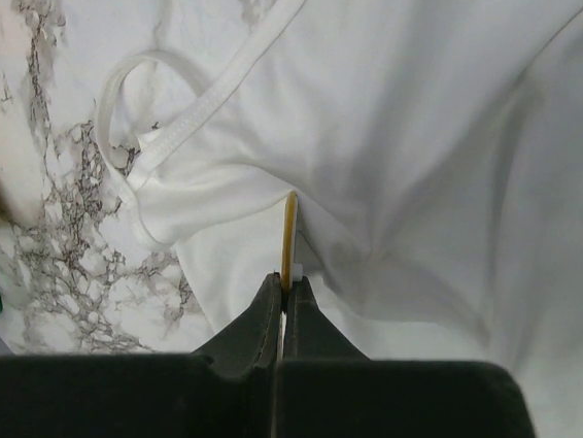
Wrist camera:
Operator: Checking: how far is the surface at (x=556, y=216) from my camera right now?
A) 126 millimeters
B) 211 millimeters
Robot: A)
Operator: More than 300 millimeters between the camera and the surface at (x=187, y=238)?
A) No
B) Yes
Robot: A)
Operator: Compute the depth difference, the surface at (x=555, y=296) minus the surface at (x=572, y=64).
A) 14 millimeters
B) 28 millimeters
Robot: B)
Operator: Verify: the surface at (x=418, y=115) has smaller depth from the camera than the surface at (x=193, y=170).
A) Yes
B) No
Robot: A)
Operator: The surface at (x=187, y=238) from the surface at (x=572, y=64), distance?
A) 184 millimeters
B) 555 millimeters
C) 106 millimeters
D) 320 millimeters
Robot: A)
